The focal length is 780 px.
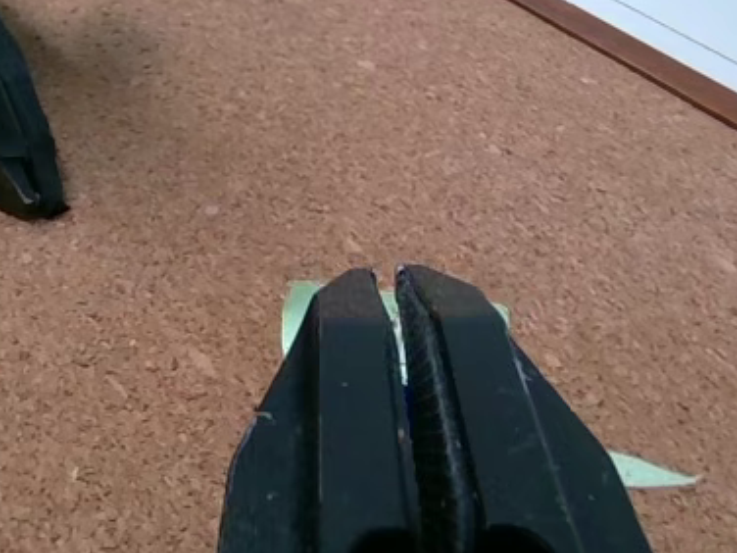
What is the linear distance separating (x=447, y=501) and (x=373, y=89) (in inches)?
7.34

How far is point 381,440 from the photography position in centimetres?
6.5

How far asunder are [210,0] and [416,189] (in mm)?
115

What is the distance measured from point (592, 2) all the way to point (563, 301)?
7.90 inches

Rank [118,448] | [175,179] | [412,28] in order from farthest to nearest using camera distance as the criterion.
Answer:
[412,28]
[175,179]
[118,448]

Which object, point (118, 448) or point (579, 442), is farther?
point (118, 448)

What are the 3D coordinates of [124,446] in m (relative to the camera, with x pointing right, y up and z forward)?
(-0.045, -0.031, 0.141)

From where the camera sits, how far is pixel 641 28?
32.2 cm

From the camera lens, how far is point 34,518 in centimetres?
12.9

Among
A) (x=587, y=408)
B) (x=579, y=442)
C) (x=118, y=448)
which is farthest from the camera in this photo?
(x=587, y=408)

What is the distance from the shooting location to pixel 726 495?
154mm

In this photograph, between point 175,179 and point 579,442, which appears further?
point 175,179

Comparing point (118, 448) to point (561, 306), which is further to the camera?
point (561, 306)

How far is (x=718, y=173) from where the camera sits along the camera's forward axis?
23.1 centimetres

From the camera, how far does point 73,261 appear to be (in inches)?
6.65

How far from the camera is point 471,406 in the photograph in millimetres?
70

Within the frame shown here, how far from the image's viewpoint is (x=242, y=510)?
0.063 m

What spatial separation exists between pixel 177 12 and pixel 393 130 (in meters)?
0.091

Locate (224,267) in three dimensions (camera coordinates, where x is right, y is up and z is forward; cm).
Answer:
(-3.3, 0.2, 17.5)

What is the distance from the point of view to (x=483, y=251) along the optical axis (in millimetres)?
191

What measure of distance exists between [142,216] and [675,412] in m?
0.126

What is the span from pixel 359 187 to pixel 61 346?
0.280 ft

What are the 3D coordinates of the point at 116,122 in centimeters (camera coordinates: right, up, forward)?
(-6.9, 4.2, 20.6)
